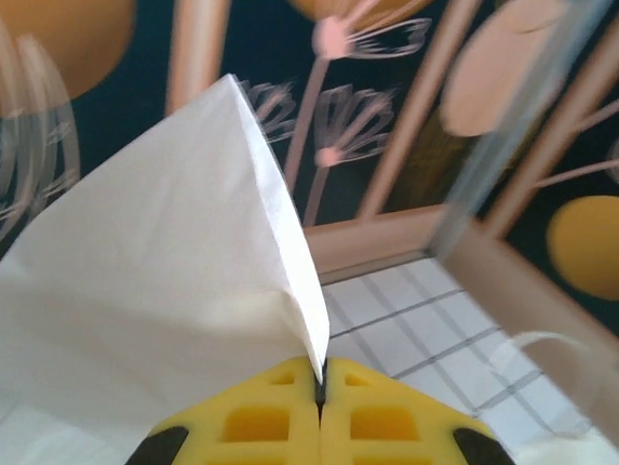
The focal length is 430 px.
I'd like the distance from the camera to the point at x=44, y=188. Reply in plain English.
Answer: The point at x=44, y=188 has a depth from the camera of 42.6cm.
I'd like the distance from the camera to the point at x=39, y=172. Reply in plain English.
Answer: The point at x=39, y=172 has a depth from the camera of 41.3cm.
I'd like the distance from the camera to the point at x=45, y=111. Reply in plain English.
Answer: The point at x=45, y=111 has a depth from the camera of 38.0cm.
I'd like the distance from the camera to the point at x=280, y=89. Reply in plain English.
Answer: The point at x=280, y=89 has a depth from the camera of 49.2cm.
